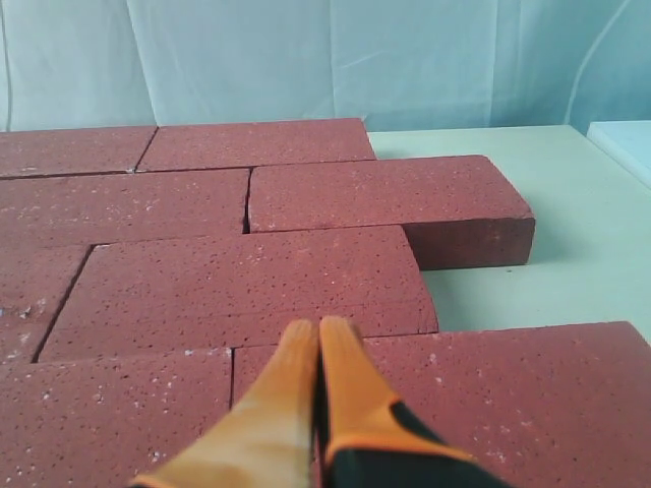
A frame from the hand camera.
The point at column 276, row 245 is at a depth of 0.381 metres.
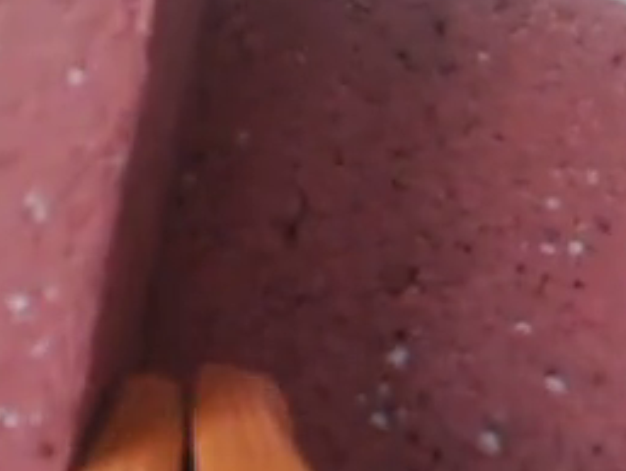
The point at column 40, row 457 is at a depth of 0.100 metres.
